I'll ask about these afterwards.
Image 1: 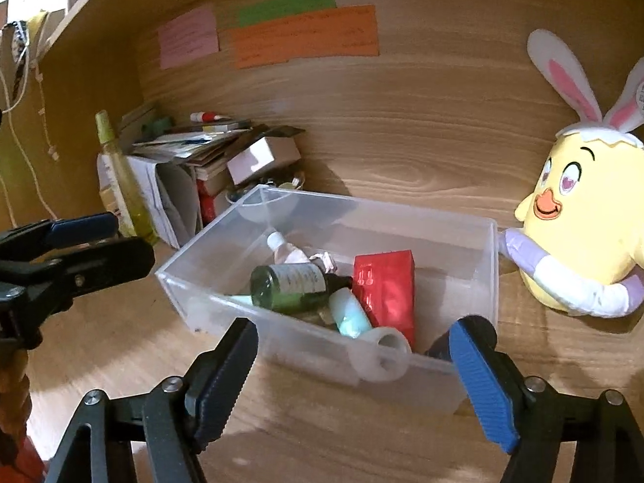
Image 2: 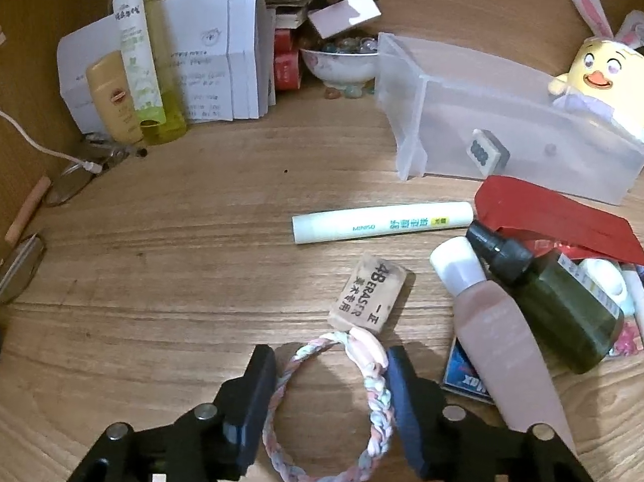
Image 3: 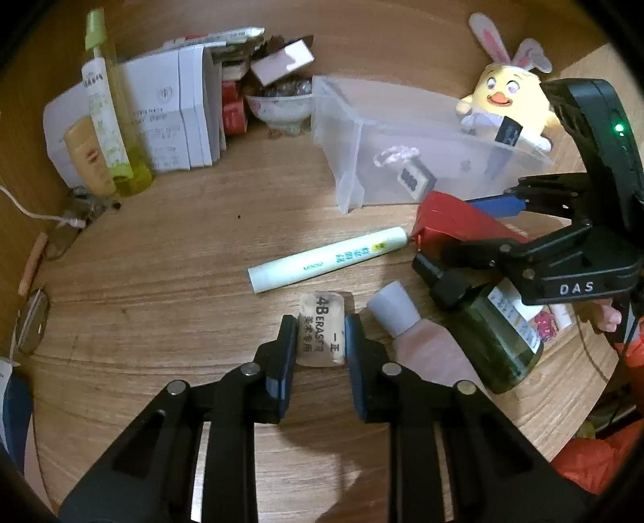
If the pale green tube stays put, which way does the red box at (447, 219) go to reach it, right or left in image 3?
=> left
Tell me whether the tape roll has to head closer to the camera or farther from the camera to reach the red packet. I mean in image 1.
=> farther
